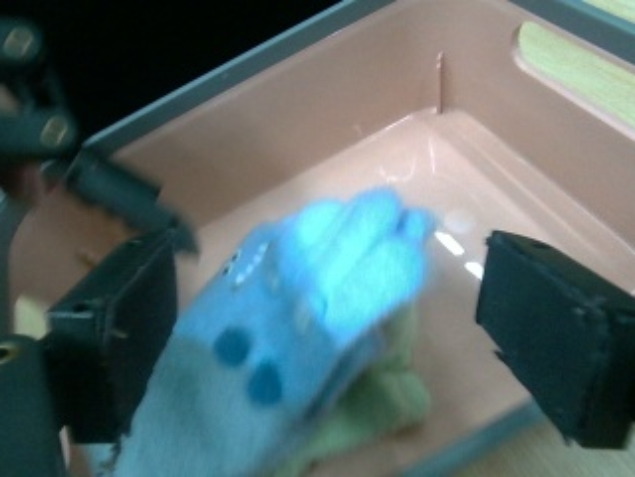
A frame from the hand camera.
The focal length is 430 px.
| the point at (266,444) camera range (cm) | 13 |
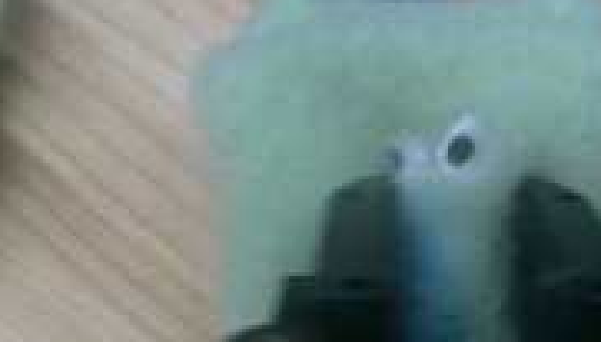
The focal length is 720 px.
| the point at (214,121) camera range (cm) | 10 |
